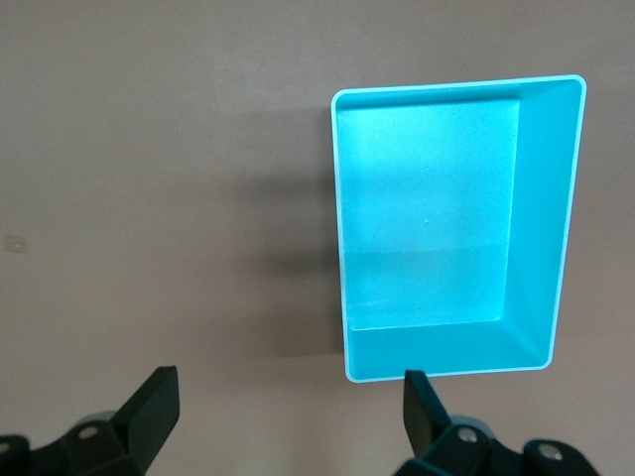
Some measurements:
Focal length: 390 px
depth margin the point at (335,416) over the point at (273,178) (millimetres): 103
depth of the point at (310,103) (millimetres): 456
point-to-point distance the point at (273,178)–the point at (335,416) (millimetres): 370
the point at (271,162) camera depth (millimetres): 474
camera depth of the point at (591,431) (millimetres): 600
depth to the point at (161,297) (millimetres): 522
